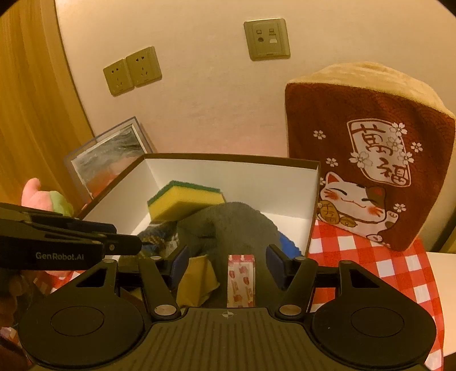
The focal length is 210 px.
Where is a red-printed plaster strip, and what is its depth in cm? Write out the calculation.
Position in the image: (240, 279)
Endpoints: (227, 281), (255, 281)
Span in the image = 255 − 227 = 28 px
Real span ≈ 3.2 cm
Distance from the camera = focal length × real span / span in the image = 210 × 3.2 / 28 = 24.0 cm
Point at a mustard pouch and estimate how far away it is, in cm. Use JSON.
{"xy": [197, 276], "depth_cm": 24.6}
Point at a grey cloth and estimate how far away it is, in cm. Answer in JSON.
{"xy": [233, 225], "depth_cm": 28.3}
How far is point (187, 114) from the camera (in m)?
0.488
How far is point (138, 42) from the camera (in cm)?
37.5
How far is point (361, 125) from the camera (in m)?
0.199
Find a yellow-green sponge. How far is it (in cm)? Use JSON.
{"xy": [185, 202], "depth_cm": 29.4}
